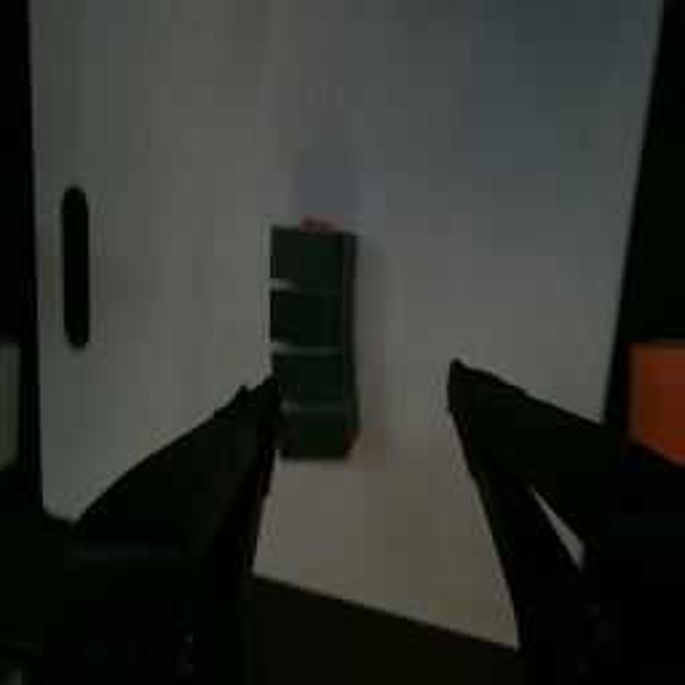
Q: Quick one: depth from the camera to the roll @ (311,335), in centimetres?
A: 20.8 cm, roughly.
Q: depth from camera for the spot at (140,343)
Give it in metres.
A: Roughly 0.265 m.
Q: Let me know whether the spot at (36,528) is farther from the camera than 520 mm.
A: nope
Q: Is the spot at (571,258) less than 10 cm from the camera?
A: nope
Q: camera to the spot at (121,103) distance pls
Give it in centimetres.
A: Estimated at 25.0 cm.
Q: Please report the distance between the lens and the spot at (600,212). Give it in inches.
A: Roughly 7.8 in from the viewpoint.
